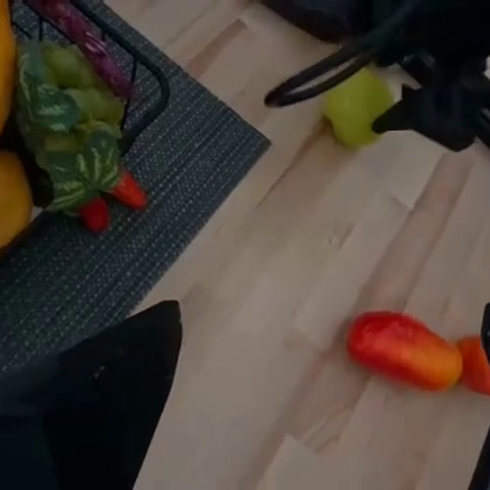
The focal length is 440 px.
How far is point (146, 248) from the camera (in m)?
0.373
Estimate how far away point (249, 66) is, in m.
0.463
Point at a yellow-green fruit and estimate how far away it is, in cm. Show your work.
Pixel: (360, 101)
Endpoints: (334, 127), (389, 90)
Apparent size = √((389 − 334)² + (127 − 90)²) = 66 px
Physical size ≈ 6.6 cm
Distance = focal length × physical size / apparent size = 440 × 6.6 / 66 = 44.0 cm
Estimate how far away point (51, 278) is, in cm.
33.9
